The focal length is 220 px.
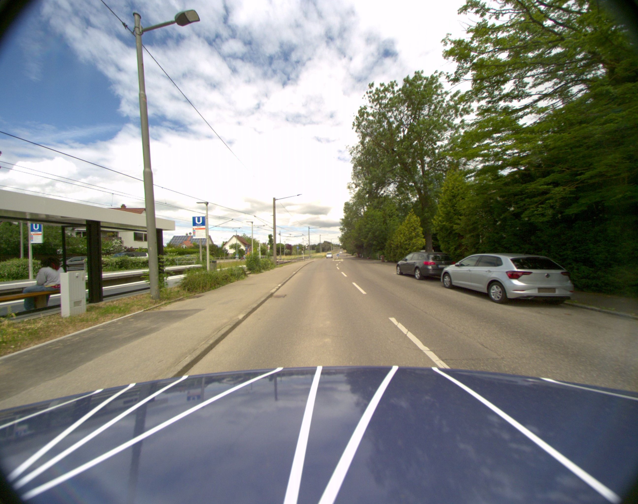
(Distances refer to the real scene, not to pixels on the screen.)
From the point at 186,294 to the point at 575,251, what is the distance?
1457 cm

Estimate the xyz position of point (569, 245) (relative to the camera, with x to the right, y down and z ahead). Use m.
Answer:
(8.76, -0.30, 7.86)

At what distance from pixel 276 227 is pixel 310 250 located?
3515 cm

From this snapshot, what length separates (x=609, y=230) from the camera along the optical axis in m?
7.12

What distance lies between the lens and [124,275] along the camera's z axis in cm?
1651

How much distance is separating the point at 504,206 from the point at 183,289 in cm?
1502

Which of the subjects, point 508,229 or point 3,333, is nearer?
point 3,333

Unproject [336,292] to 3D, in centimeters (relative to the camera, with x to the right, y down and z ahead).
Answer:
(67, 155, 922)

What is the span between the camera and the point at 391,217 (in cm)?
4479

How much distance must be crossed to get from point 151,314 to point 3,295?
38.4 ft

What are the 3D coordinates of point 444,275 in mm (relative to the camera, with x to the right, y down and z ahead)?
(5129, 857, 9219)

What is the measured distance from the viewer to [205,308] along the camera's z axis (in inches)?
273

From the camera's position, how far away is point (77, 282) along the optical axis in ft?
18.0

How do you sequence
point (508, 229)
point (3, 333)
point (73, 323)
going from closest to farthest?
point (3, 333), point (73, 323), point (508, 229)

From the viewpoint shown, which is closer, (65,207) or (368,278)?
(65,207)

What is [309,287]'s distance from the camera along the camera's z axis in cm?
1086

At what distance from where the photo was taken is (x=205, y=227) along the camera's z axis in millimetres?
12126

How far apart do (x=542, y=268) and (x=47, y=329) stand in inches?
487

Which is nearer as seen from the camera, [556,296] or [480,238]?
[556,296]

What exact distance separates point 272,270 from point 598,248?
19.9 metres

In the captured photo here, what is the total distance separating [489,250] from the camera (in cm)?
1132

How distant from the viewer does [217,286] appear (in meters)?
10.9

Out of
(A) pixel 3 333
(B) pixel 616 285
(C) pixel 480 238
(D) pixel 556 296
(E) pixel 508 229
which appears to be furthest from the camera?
(C) pixel 480 238
